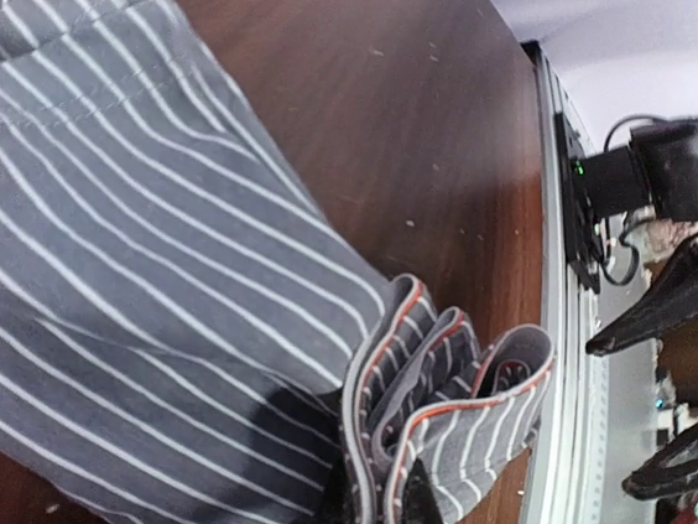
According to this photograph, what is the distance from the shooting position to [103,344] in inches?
2.87

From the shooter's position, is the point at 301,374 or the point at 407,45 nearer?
the point at 301,374

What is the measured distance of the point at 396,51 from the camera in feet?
0.605

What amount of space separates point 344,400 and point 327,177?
0.073 metres

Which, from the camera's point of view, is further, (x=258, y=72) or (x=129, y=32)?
(x=258, y=72)

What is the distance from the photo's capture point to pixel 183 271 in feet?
0.284

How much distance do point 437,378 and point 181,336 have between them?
0.068 metres

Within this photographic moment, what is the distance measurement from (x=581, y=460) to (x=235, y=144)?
0.290m

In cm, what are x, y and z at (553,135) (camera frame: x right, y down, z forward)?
(19.7, -12.3, 35.7)

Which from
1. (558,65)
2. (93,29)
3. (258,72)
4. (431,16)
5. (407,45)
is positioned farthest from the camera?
(558,65)

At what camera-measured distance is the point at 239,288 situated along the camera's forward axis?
0.093m

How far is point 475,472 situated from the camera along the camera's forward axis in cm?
10.2

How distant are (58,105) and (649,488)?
0.181 meters

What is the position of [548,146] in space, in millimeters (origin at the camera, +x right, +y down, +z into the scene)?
(185, -108, 347)

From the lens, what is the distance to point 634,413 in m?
0.393

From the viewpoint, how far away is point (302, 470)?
0.091 m

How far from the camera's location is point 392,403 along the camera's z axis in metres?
0.094

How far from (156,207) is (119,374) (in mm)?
37

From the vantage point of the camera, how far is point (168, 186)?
3.54 inches

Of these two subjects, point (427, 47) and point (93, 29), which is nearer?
point (93, 29)

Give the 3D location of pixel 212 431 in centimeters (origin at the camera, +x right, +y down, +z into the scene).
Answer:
(-3.0, 3.7, 8.3)

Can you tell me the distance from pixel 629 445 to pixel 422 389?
16.41 inches

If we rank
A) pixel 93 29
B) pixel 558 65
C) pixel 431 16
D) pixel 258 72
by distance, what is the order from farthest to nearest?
pixel 558 65 → pixel 431 16 → pixel 258 72 → pixel 93 29
